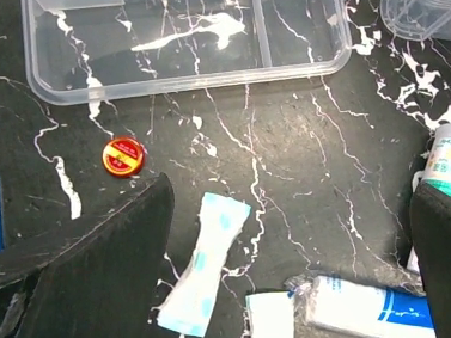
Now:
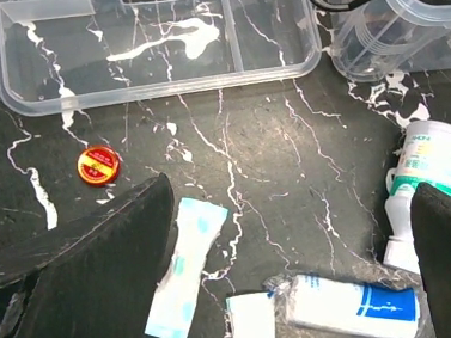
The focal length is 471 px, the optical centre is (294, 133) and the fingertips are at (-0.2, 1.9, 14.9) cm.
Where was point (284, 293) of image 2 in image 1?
[304, 293]
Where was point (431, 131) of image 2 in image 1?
out of view
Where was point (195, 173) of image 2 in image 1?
[219, 168]
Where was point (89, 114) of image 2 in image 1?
[115, 104]
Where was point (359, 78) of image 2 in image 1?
[388, 77]
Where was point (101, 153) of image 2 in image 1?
[126, 144]
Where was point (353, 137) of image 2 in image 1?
[380, 138]
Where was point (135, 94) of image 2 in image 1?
[162, 87]
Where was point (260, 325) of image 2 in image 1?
[278, 325]
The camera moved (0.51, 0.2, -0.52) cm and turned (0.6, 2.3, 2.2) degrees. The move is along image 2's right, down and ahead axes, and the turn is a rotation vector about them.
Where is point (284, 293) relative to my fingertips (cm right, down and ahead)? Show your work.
In image 1: (304, 293)
Lens distortion: small
With the camera's turn undone = (304, 293) rotated by (-0.6, -2.3, -2.2) degrees = (291, 298)
Disparity in x = 291 − 284 = 7 px, too small to triangulate
Depth by eye ≈ 29.2 cm
Right of the camera = (x − centre x) × depth ÷ focal length = (284 − 294) × 29.2 ÷ 471 = -0.6 cm
Down from the camera = (y − centre y) × depth ÷ focal length = (293 − 133) × 29.2 ÷ 471 = 9.9 cm
Offset = (right, down, depth) − fingertips = (-0.6, 9.9, 29.2) − (-0.2, 1.9, 14.9) = (-0.4, 8.0, 14.3) cm
Would closing now pinch that exact spot? no
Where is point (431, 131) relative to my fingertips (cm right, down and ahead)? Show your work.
In image 1: out of view, so can't triangulate
Depth by eye ≈ 31.1 cm
Right of the camera = (x − centre x) × depth ÷ focal length = (431 − 294) × 31.1 ÷ 471 = 9.0 cm
Down from the camera = (y − centre y) × depth ÷ focal length = (131 − 133) × 31.1 ÷ 471 = -0.1 cm
Offset = (right, down, depth) − fingertips = (9.0, -0.1, 31.1) − (-0.2, 1.9, 14.9) = (9.2, -2.0, 16.2) cm
Would closing now pinch that exact spot? no
